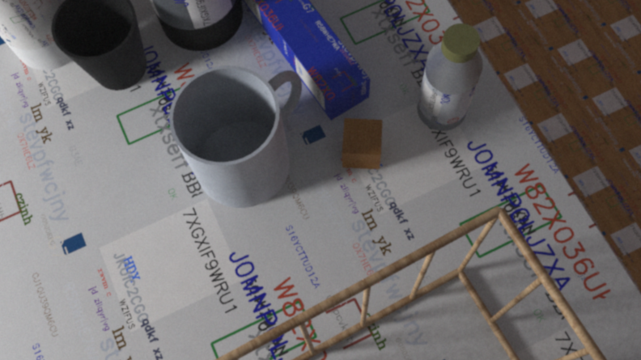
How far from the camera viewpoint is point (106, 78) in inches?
26.52

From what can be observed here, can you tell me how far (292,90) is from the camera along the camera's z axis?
63.9 centimetres

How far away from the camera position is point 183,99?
58.9cm

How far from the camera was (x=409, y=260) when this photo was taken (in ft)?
1.464

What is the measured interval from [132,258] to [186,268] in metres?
0.053

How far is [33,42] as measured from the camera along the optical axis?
0.670 meters

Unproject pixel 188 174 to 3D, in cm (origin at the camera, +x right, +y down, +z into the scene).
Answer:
(-12.9, -0.6, 67.0)

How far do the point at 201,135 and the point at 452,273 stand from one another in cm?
26.8

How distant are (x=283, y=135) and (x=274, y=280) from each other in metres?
0.133

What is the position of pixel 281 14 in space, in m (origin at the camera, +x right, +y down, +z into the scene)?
(-0.039, -0.163, 0.684)

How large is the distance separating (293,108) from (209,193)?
0.114 m

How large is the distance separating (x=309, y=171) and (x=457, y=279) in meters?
0.172

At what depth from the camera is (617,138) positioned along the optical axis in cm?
167.0

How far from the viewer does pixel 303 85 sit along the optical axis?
0.700 m

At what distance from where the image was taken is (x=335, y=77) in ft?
2.156

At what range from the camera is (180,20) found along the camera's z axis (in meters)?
0.668

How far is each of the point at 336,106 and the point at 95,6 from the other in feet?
0.836

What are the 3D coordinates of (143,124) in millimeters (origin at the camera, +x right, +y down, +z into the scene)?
(-178, -56, 691)
